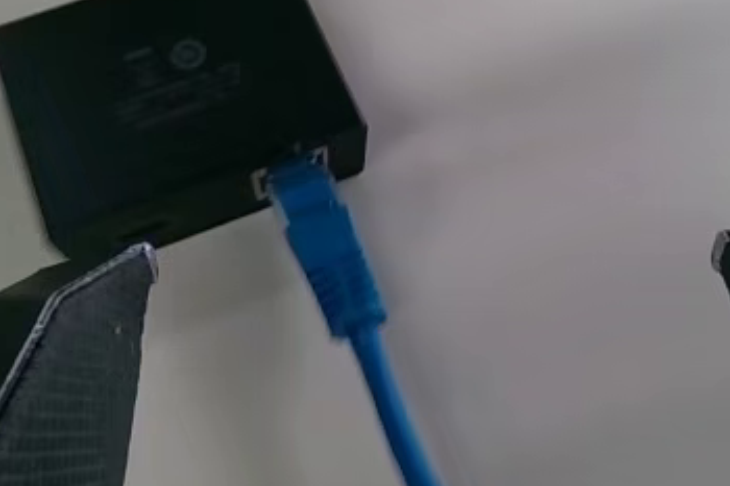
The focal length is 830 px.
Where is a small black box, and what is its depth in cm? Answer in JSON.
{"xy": [157, 88], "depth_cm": 14.3}
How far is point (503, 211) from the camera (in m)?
0.152
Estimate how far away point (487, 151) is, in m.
0.158
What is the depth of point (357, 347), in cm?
13.1
